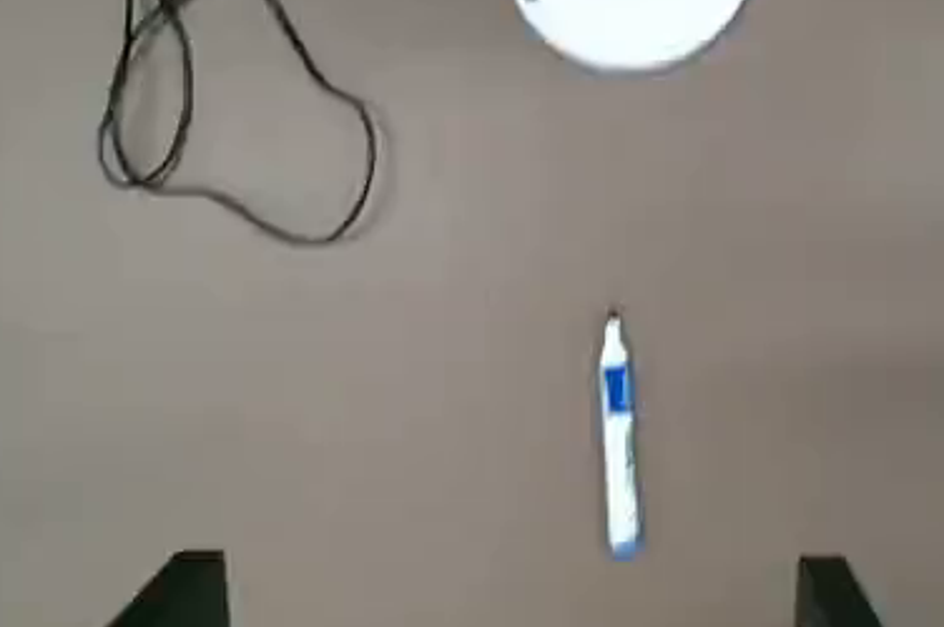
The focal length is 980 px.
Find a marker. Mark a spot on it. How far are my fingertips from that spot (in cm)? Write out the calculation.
Where the fingertips would meet: pixel (517, 570), depth ~ 15.6 cm
Marker: pixel (623, 517), depth ~ 53.9 cm
Forward = object depth - fingertip depth = 53.9 - 15.6 = 38.3 cm
Right of the fingertips ~ 3.8 cm
Down from the fingertips ~ 9.5 cm
Straight-line distance = sqrt(forward**2 + right**2 + down**2) = sqrt(38.3**2 + 3.8**2 + 9.5**2) = 39.6 cm
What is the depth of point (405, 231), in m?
0.56
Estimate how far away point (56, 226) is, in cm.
57.2
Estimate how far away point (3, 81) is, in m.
0.57
